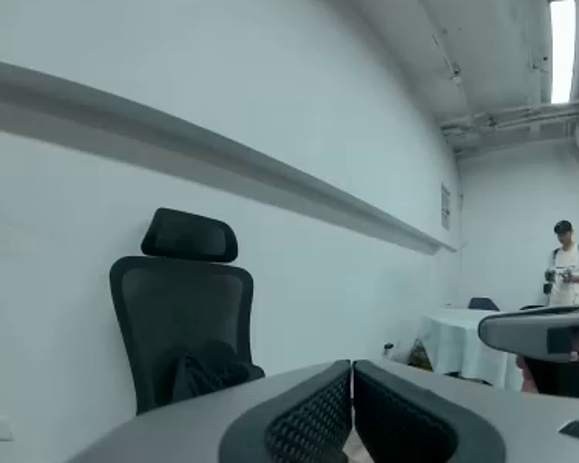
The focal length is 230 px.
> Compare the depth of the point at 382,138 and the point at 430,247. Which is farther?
point at 430,247
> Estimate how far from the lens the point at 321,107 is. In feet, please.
3.8
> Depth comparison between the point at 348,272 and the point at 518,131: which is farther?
point at 518,131
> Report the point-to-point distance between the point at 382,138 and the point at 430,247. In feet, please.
4.9
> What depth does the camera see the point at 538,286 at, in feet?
5.9
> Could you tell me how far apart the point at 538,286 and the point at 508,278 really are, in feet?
1.3
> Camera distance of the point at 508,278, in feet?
7.0
